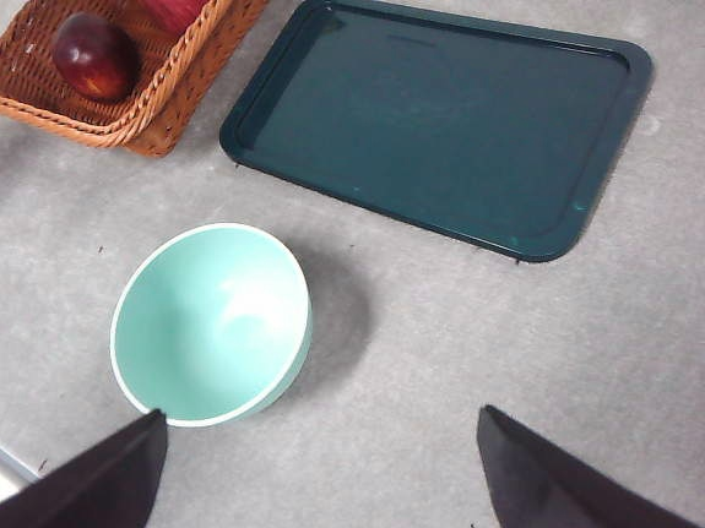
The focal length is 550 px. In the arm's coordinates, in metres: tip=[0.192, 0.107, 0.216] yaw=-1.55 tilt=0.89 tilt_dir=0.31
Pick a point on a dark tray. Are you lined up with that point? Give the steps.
Dark tray: at (442, 123)
Spot straight below the gripper: (441, 511)
Gap right in the image ~ 0.023 m
Gap up in the image ~ 0.245 m
Image right, in the arm's axes = (cos(yaw), sin(yaw)) = (cos(-1.55), sin(-1.55)) = (0.021, -1.000)
Image up, in the arm's axes = (-sin(yaw), cos(yaw)) = (1.000, 0.021)
Move = gap right * image right + gap up * image up = 0.023 * (0.021, -1.000) + 0.245 * (1.000, 0.021) = (0.245, -0.018) m
New position = tip + move = (0.192, 0.107) + (0.245, -0.018) = (0.437, 0.089) m
Length of the move = sqrt(0.245**2 + (-0.018)**2) = 0.246 m
Lined up (within 0.02 m)? 0.246 >= 0.02, so no
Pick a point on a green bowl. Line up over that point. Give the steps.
Green bowl: at (212, 324)
Spot straight below the gripper: (441, 511)
Gap right in the image ~ -0.140 m
Gap up in the image ~ 0.118 m
Image right, in the arm's axes = (cos(yaw), sin(yaw)) = (cos(-1.55), sin(-1.55)) = (0.021, -1.000)
Image up, in the arm's axes = (-sin(yaw), cos(yaw)) = (1.000, 0.021)
Move = gap right * image right + gap up * image up = -0.140 * (0.021, -1.000) + 0.118 * (1.000, 0.021) = (0.115, 0.142) m
New position = tip + move = (0.192, 0.107) + (0.115, 0.142) = (0.307, 0.249) m
Length of the move = sqrt(0.115**2 + 0.142**2) = 0.183 m
Lined up to begin with (within 0.02 m)? 0.183 >= 0.02, so no
